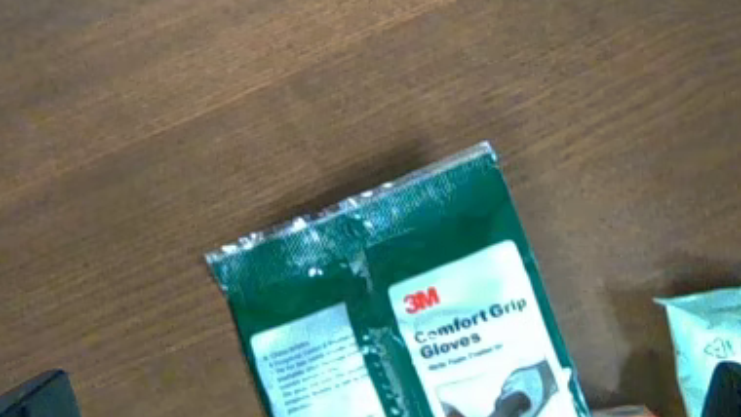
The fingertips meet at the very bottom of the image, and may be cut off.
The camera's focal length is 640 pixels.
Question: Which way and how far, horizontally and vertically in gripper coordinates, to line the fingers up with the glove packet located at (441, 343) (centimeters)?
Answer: 2.0 centimeters right and 11.1 centimeters down

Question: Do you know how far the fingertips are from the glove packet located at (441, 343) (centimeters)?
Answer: around 18.1 centimeters

